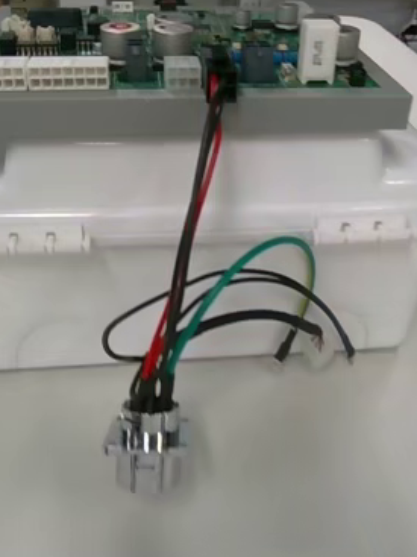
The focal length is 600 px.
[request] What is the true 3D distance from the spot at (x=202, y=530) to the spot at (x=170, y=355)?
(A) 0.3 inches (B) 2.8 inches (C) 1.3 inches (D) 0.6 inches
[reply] (B)
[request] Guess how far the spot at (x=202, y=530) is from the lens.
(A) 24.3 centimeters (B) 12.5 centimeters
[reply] (A)
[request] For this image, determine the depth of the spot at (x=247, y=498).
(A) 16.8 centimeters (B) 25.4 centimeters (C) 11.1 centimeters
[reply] (B)
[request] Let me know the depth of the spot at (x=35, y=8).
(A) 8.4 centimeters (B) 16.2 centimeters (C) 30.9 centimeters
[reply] (C)
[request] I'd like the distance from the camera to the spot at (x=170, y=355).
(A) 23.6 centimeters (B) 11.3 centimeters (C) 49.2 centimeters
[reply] (A)
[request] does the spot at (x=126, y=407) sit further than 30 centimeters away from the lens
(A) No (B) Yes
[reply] (A)
